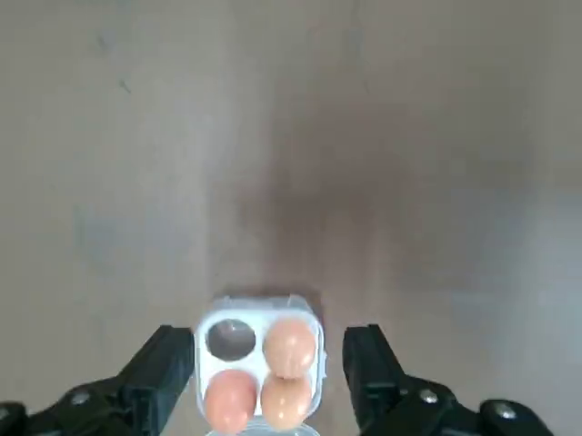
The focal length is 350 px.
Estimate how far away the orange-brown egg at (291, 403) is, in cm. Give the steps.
Real span ≈ 3.9 cm
Endpoints: (261, 401), (309, 405)
Span in pixels = √((309 - 261)² + (405 - 401)²) = 48 px
Distance from the camera = focal length · real span / span in pixels = 350 · 3.9 / 48 = 28.4 cm
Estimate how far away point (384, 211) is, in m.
0.305
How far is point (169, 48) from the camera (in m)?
0.264
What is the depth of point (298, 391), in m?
0.281
